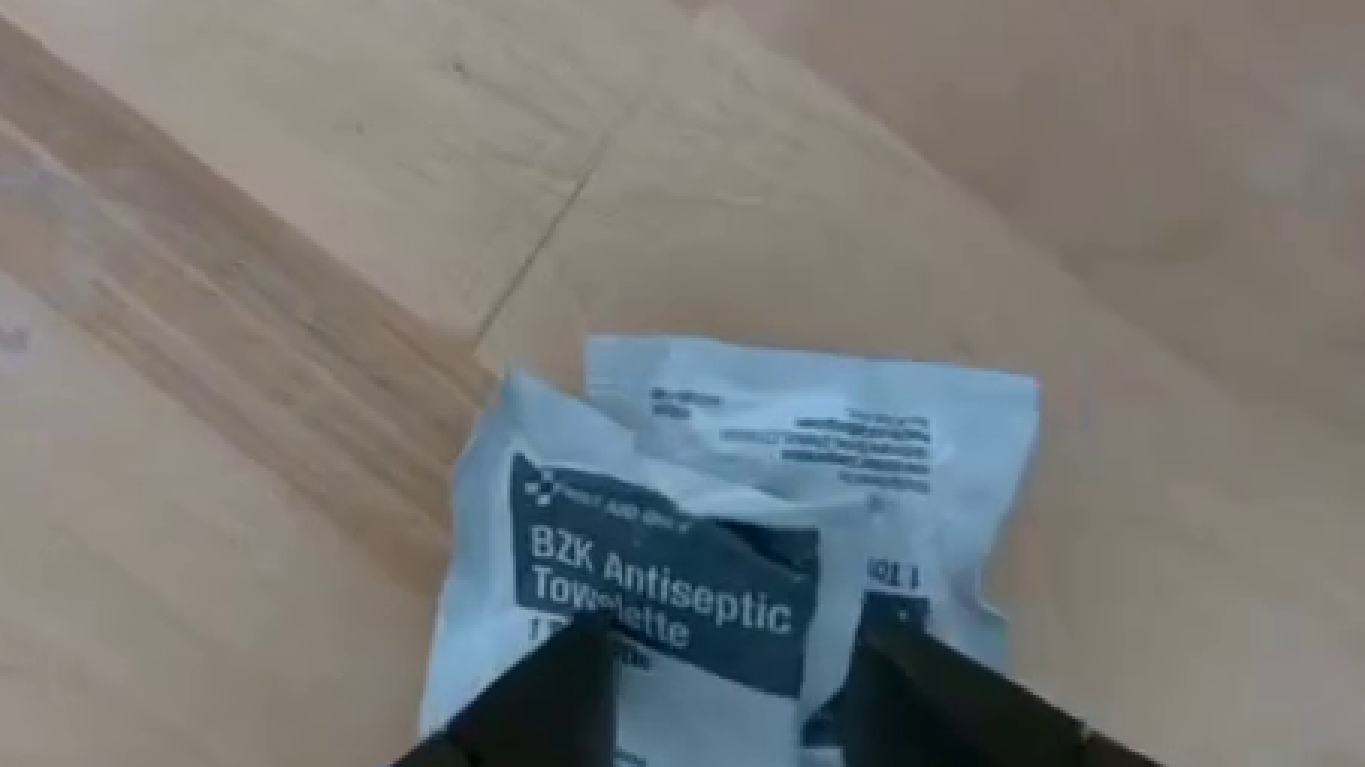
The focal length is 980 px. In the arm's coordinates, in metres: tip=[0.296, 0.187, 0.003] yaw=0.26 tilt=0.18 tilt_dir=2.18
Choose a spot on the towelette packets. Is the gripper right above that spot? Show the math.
Towelette packets: pixel (696, 581)
Where the gripper would land: (723, 640)
Offset right in the picture ≈ -0.003 m
Offset up in the picture ≈ 0.008 m
Picture right, in the arm's axes = (cos(yaw), sin(yaw)) = (cos(0.26), sin(0.26)) = (0.966, 0.257)
Picture up, in the arm's axes = (-sin(yaw), cos(yaw)) = (-0.257, 0.966)
Move = offset right × picture right + offset up × picture up = -0.003 × (0.966, 0.257) + 0.008 × (-0.257, 0.966) = (-0.005, 0.007) m
Goal = tip + move = (0.296, 0.187) + (-0.005, 0.007) = (0.291, 0.194) m
Length of the move = √((-0.005)² + 0.007²) = 0.009 m
Lined up (within 0.02 m)? 0.009 < 0.02, so yes
